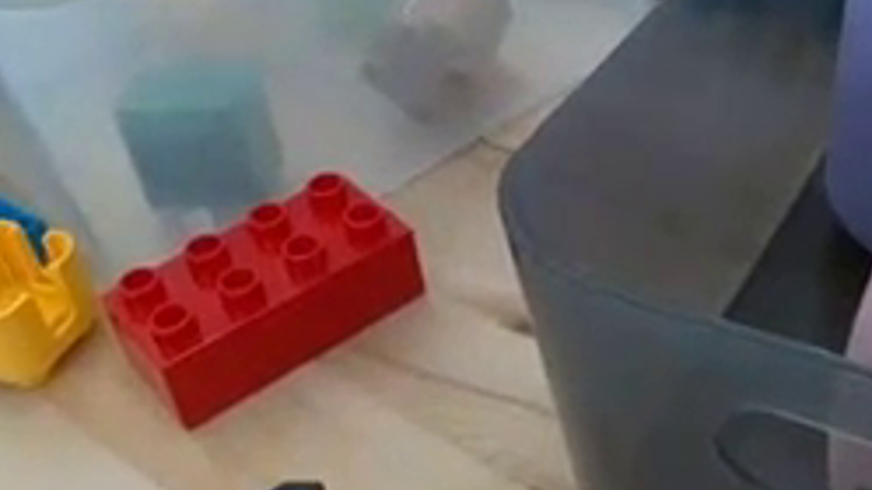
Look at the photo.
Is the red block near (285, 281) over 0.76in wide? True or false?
true
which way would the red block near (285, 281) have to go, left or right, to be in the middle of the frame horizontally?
right
